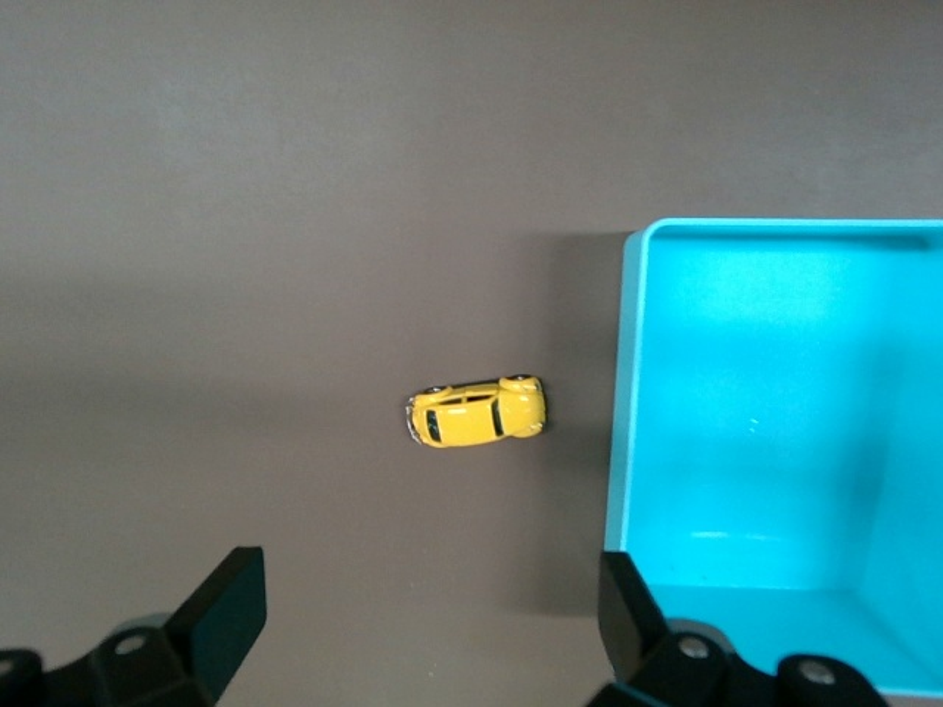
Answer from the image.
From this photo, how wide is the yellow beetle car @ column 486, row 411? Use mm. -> 48 millimeters
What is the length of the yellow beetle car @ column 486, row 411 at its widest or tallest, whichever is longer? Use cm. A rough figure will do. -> 11 centimeters
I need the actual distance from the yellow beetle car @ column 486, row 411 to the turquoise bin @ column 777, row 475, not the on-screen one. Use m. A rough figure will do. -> 0.25 meters
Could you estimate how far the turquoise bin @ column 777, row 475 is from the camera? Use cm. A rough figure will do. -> 46 centimeters
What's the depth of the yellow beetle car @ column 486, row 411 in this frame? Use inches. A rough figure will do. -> 17 inches
